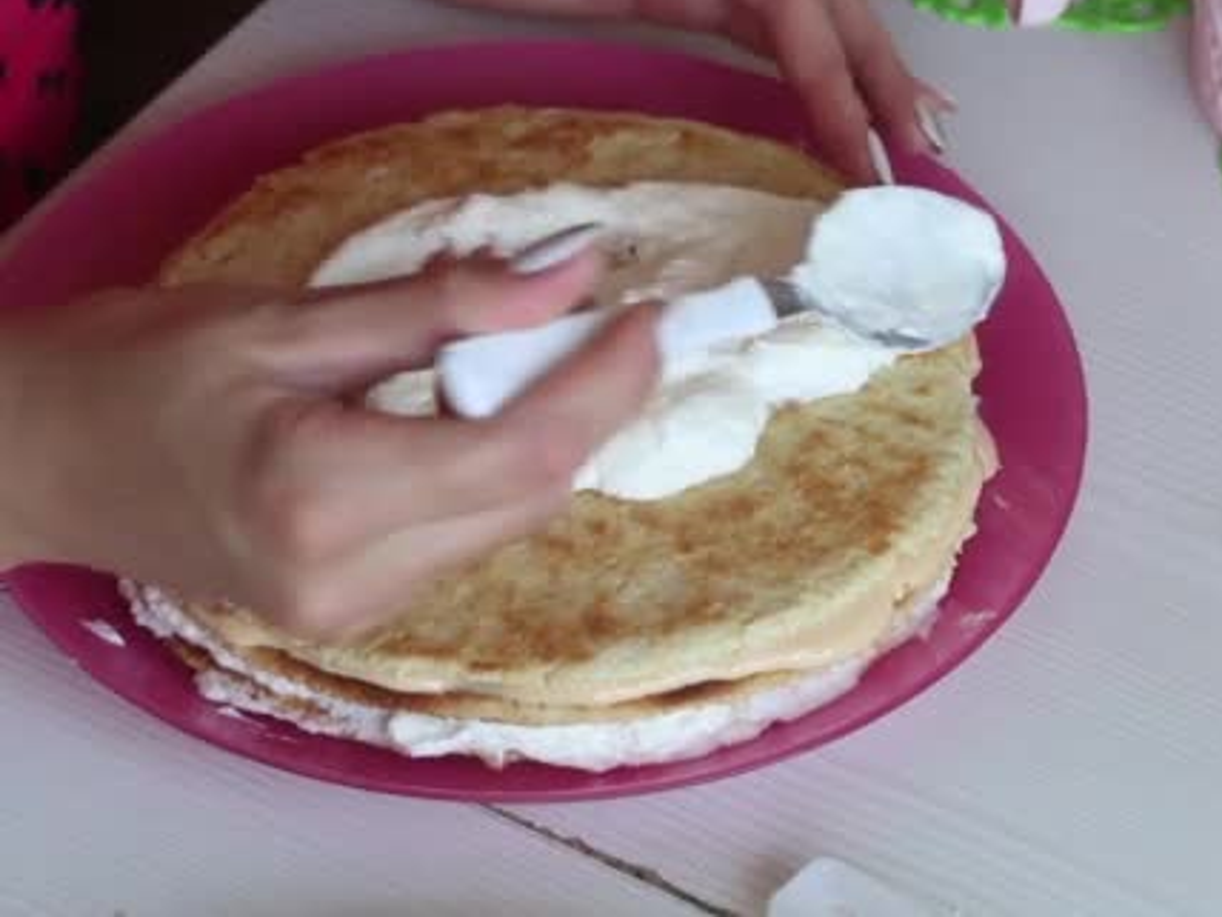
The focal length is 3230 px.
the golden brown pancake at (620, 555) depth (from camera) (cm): 71.7
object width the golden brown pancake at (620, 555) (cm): 17.3
